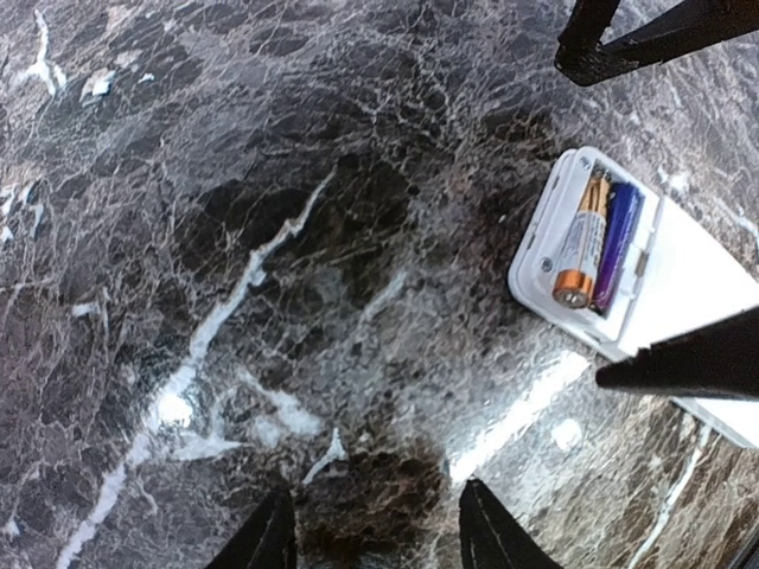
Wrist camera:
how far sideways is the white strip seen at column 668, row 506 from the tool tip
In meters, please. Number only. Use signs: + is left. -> -0.110
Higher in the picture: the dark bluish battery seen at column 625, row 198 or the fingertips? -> the dark bluish battery seen at column 625, row 198
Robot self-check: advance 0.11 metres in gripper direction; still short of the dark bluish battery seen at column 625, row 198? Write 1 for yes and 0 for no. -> 0
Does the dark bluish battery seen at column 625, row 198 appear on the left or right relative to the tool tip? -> right
